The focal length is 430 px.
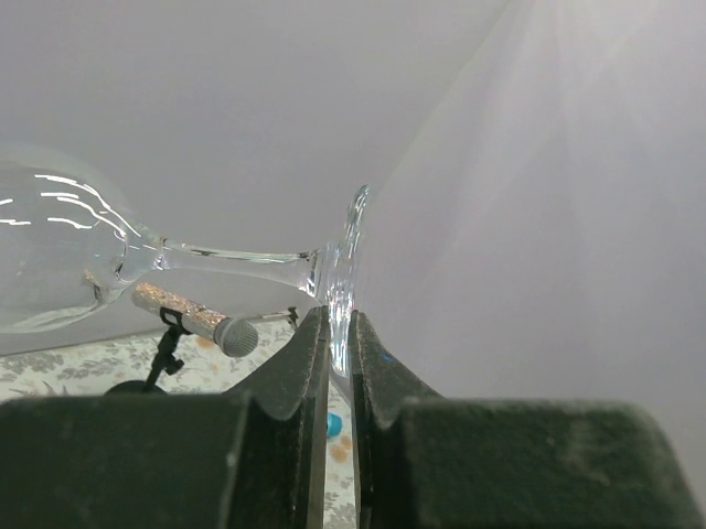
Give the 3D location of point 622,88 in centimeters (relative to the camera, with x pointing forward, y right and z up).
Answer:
(66.9, 43.6, 28.2)

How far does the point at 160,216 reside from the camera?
0.700 m

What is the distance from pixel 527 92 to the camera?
77.7 cm

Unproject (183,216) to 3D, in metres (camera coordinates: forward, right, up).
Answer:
(0.729, -0.271, 0.088)

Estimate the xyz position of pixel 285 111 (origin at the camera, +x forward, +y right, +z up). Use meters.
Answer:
(0.699, -0.096, 0.254)

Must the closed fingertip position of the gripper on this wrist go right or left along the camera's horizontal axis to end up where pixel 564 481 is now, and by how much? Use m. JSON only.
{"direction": "right", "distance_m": 0.017}

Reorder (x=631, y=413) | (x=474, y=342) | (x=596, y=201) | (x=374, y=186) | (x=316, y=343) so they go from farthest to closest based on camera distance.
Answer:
(x=374, y=186) > (x=474, y=342) > (x=596, y=201) > (x=316, y=343) > (x=631, y=413)

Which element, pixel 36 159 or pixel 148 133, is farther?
pixel 148 133

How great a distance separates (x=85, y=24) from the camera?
46.2 cm

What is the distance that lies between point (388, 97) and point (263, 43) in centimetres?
29.4

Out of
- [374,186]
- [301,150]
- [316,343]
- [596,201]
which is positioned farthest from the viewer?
[374,186]

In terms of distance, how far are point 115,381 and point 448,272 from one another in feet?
2.137

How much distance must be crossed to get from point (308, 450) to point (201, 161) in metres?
0.660

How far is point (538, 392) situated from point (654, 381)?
7.05 inches

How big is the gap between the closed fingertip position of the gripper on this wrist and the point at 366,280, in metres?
0.896

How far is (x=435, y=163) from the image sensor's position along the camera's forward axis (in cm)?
91.2

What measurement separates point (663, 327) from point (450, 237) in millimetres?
390

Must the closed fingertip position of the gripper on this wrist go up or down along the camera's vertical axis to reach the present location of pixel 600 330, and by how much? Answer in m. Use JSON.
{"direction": "down", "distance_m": 0.081}

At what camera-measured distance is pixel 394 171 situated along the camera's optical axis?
0.987m

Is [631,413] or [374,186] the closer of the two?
[631,413]

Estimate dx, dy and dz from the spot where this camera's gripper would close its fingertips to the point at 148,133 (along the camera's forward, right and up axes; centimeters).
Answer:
(44.1, -26.8, 20.3)

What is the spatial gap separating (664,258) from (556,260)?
152 millimetres

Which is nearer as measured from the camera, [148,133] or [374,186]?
[148,133]

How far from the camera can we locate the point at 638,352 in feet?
2.154

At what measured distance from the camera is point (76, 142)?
1.775 feet

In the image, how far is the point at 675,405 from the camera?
63.0cm

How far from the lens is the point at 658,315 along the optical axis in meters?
0.638
